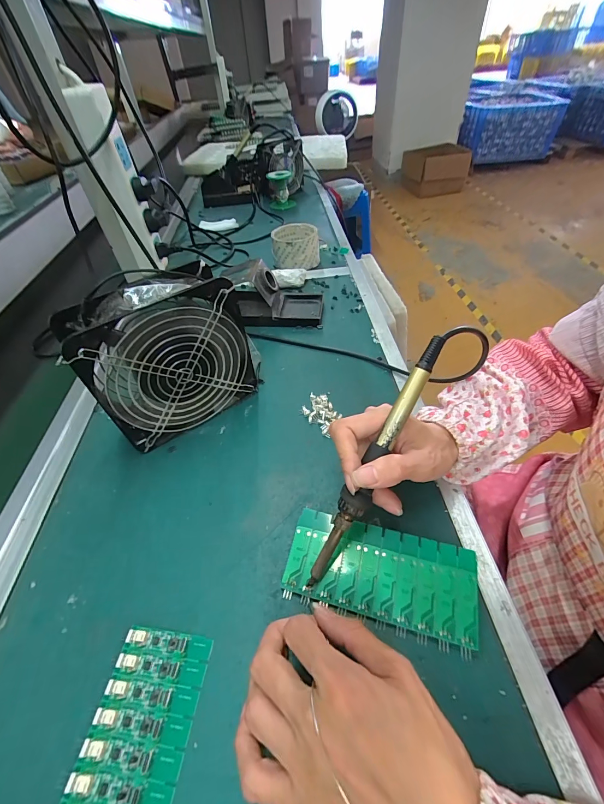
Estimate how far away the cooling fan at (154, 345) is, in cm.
33.2
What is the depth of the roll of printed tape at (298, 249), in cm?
60.0
